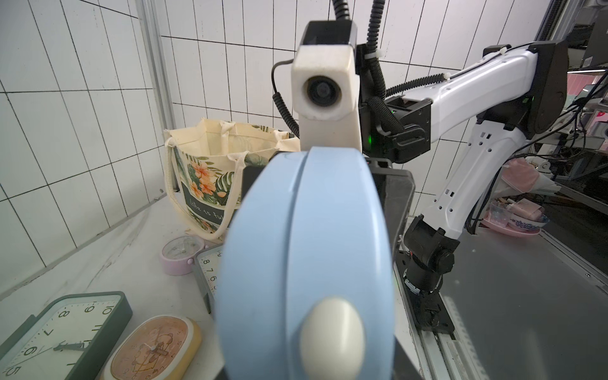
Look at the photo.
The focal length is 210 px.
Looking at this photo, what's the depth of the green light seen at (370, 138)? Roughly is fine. ~25 centimeters
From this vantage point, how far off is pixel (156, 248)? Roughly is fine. ~49 centimeters
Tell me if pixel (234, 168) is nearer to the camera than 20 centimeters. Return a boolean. false
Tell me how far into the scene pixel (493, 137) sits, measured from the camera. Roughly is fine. ~35 centimeters
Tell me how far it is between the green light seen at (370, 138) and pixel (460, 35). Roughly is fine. ~52 centimeters
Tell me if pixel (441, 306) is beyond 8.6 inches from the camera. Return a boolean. true
